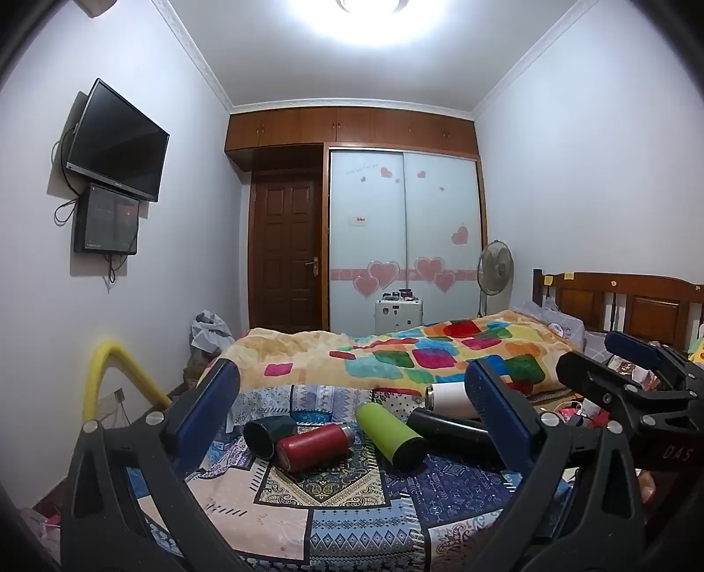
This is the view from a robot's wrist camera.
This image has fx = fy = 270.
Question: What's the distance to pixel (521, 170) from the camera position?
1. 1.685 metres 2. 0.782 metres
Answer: 1

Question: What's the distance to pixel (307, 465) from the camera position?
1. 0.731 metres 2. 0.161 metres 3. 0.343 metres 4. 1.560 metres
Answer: 3

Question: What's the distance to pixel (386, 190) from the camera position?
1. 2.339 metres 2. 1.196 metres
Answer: 1

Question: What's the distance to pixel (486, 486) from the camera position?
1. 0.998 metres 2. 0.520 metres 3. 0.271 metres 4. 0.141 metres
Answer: 3

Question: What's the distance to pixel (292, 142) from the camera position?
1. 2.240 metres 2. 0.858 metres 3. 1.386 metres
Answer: 1

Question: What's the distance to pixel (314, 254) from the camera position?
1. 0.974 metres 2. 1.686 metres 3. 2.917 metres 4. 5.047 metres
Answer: 3

